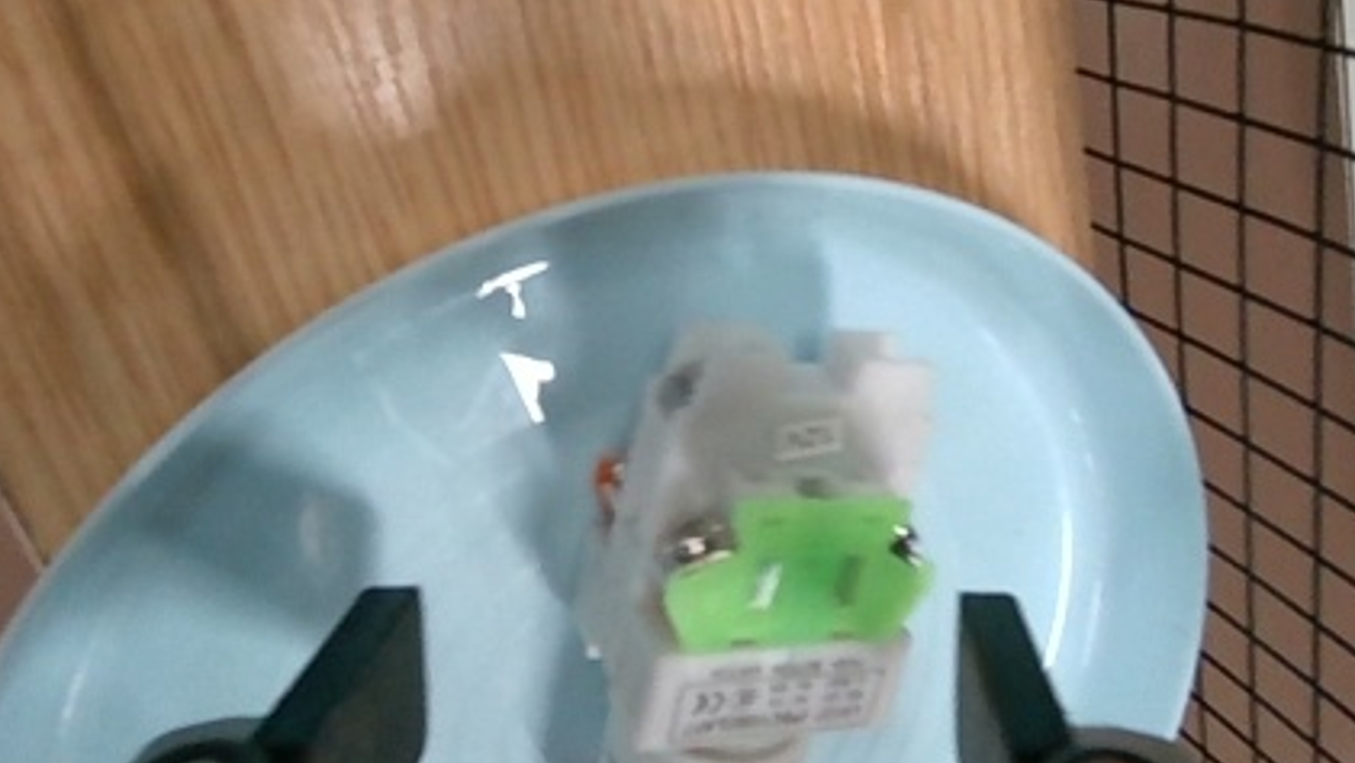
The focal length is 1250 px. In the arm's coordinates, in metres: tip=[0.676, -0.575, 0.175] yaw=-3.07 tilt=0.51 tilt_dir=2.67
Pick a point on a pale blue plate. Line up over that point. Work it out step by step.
Pale blue plate: at (381, 452)
Going straight down, the gripper lands at: (688, 688)
Gap right in the image: about -0.033 m
Gap up in the image: about 0.035 m
Image right, in the arm's axes = (cos(yaw), sin(yaw)) = (cos(-3.07), sin(-3.07)) = (-0.997, -0.072)
Image up, in the arm's axes = (-sin(yaw), cos(yaw)) = (0.072, -0.997)
Move = gap right * image right + gap up * image up = -0.033 * (-0.997, -0.072) + 0.035 * (0.072, -0.997) = (0.035, -0.033) m
Goal = tip + move = (0.676, -0.575) + (0.035, -0.033) = (0.711, -0.608) m
Length of the move = sqrt(0.035^2 + (-0.033)^2) = 0.048 m
Lined up already (within 0.02 m)? 0.048 >= 0.02, so no
